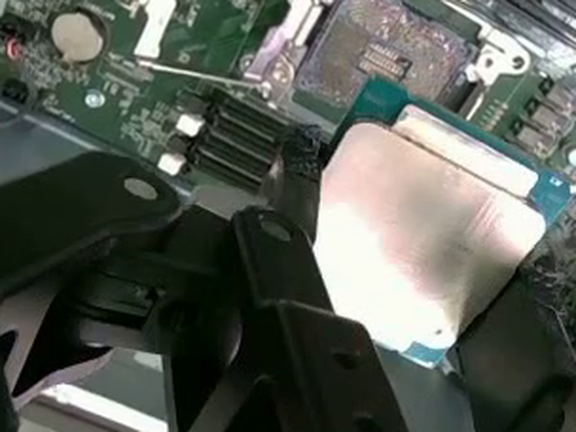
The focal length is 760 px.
less depth (pixel (209, 338) vs pixel (332, 69))	pixel (209, 338)
lens-to-pixel (421, 116) distance	13.7 centimetres
pixel (510, 129) depth estimate	32.2 centimetres
shallower of pixel (262, 349) and pixel (16, 103)	pixel (262, 349)
pixel (16, 103) to pixel (332, 69) straight line	13.4 centimetres
camera depth of pixel (76, 63)	32.6 centimetres
Euclidean distance pixel (262, 349) to pixel (510, 129)	25.9 centimetres
